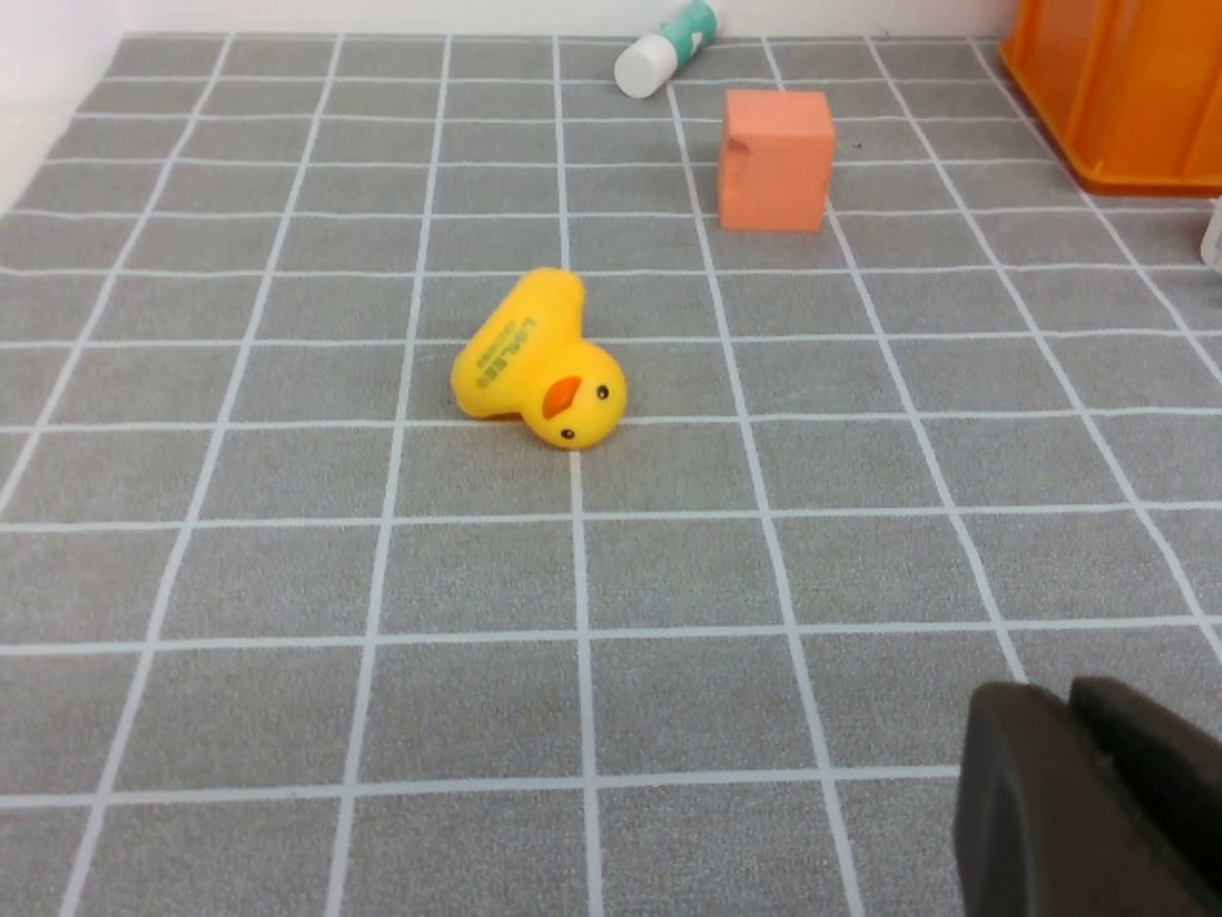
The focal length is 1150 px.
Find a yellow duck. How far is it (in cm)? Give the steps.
Position in the image: (527, 363)
Opposite edges: (490, 319), (617, 423)
Apparent size = √((617 - 490)² + (423 - 319)²) = 164 px
True size ≈ 4.4 cm
Distance = focal length · true size / apparent size = 1150 · 4.4 / 164 = 30.9 cm
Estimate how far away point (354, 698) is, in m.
0.258
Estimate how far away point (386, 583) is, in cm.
28.3
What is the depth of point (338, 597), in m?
0.280
